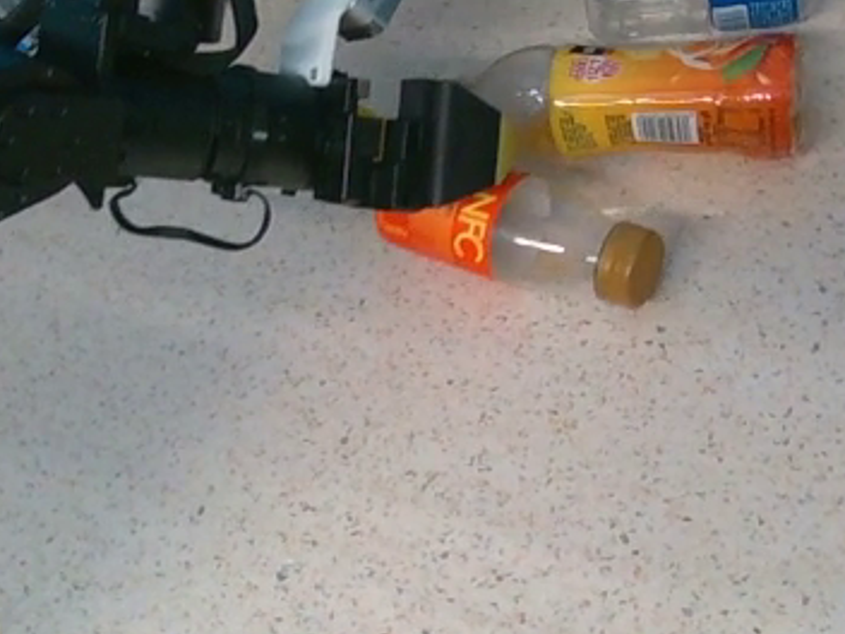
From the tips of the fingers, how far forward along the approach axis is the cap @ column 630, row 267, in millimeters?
335 mm

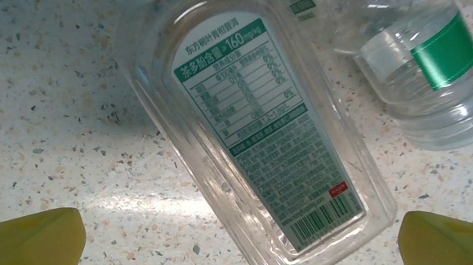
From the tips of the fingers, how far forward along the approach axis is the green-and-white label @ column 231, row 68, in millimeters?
19 mm

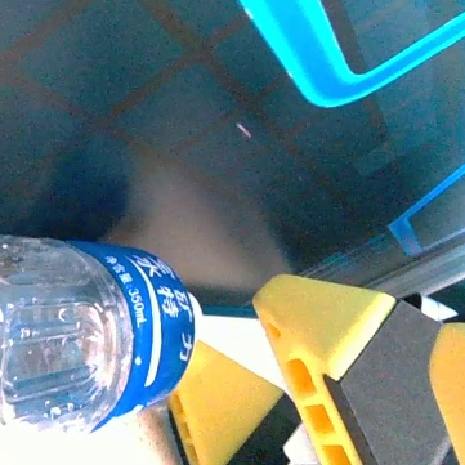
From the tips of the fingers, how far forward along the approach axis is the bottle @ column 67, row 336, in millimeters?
33 mm

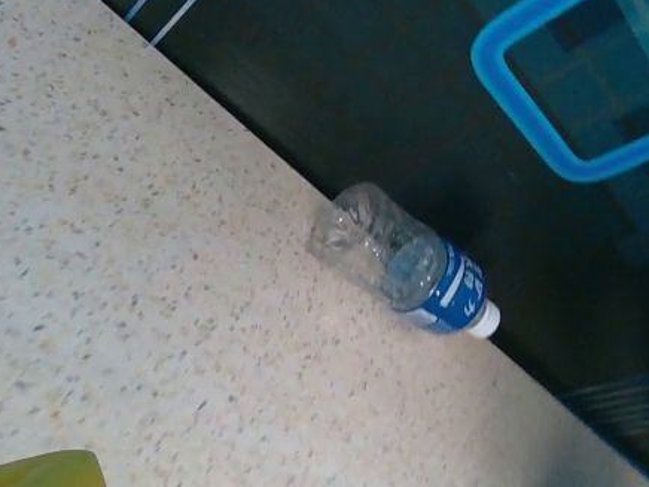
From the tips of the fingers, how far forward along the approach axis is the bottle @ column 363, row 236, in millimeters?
263 mm

